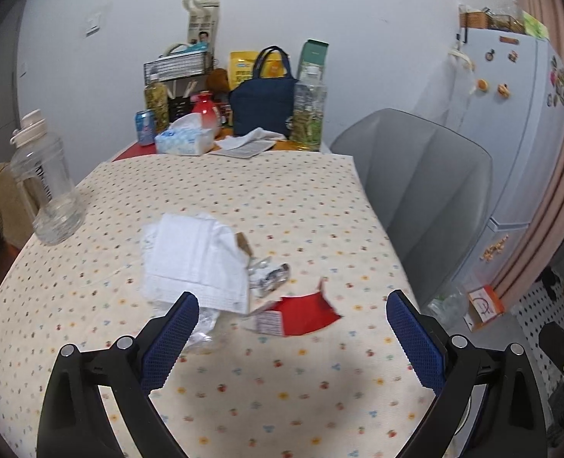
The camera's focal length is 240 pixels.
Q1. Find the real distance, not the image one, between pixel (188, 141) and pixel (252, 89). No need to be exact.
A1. roughly 243 mm

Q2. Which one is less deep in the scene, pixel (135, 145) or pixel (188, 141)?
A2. pixel (188, 141)

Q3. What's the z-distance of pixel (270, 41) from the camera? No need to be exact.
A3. roughly 733 mm

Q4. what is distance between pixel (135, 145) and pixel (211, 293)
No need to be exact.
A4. roughly 716 mm

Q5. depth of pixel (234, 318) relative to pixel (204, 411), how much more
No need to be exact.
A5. roughly 78 mm

